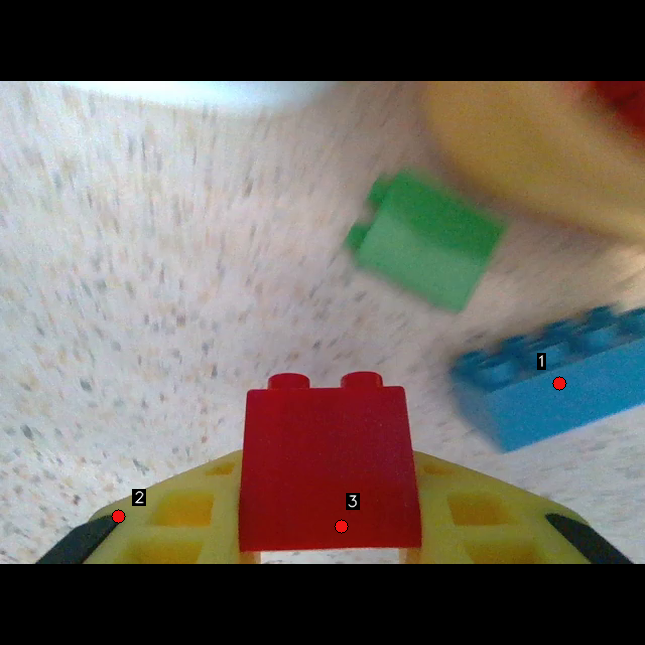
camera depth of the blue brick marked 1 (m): 0.111
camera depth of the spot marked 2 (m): 0.063
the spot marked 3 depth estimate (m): 0.064
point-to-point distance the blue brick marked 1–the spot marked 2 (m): 0.112
